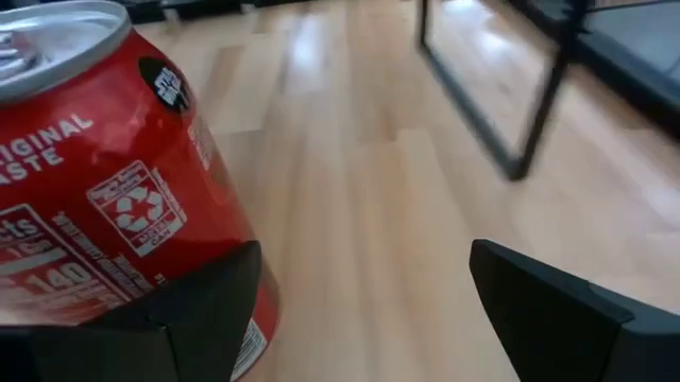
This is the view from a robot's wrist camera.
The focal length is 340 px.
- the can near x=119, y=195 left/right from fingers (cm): 5.8 to the left
